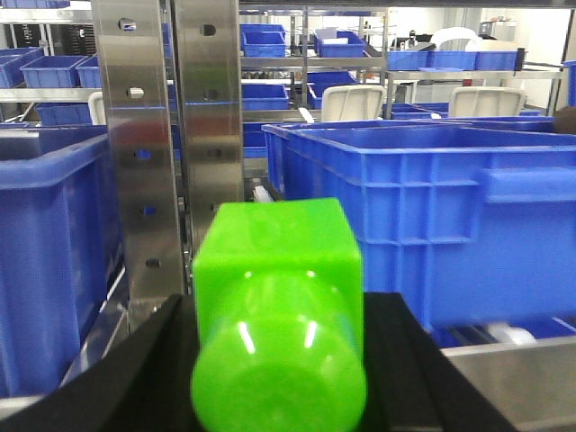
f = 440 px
(1) Who is nearer to the camera, the spot at [509, 207] or the bright green block at pixel [279, 296]?
Solution: The bright green block at pixel [279, 296].
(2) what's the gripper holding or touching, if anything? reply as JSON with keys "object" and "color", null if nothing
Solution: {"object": "block-like object with a rounded lower front", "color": "bright green"}
(3) Compare the depth of the spot at [513, 318] and the spot at [272, 140]; which is closer to the camera?
Solution: The spot at [513, 318].
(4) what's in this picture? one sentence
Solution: A wrist-camera view of a bright green object in front of the camera, with large blue plastic bins on either side and metal shelving stacked with more blue containers behind.
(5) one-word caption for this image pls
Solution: Bins
(6) Camera-to-spot at [375, 258] range?
Solution: 379 millimetres.
